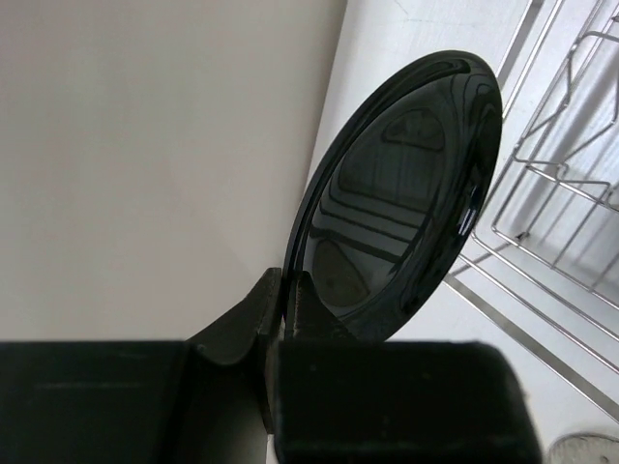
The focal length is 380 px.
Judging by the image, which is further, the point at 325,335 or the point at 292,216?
the point at 292,216

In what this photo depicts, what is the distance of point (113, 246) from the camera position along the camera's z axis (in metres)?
0.472

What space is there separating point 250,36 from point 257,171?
175 millimetres

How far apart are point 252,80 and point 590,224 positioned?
37.4 centimetres

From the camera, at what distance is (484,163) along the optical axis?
19.1cm

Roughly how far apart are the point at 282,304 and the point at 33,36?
0.346 m

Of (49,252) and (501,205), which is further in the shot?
(49,252)

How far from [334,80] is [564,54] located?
0.270 meters

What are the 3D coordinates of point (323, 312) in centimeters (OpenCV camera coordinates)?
(0.5, 2.0, 9.8)

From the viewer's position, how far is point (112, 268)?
488mm

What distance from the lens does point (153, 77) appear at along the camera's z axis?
1.279 ft

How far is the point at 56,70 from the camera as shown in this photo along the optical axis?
0.340 m

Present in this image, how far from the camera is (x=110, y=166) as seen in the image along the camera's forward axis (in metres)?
0.415

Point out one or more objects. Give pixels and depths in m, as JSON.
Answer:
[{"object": "black plate", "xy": [397, 184], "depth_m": 0.172}]

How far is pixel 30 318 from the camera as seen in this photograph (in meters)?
0.460

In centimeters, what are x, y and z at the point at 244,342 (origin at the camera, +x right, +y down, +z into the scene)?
(-1.2, 2.2, 7.8)

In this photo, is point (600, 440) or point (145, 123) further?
point (145, 123)

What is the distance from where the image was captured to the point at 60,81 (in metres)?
0.346
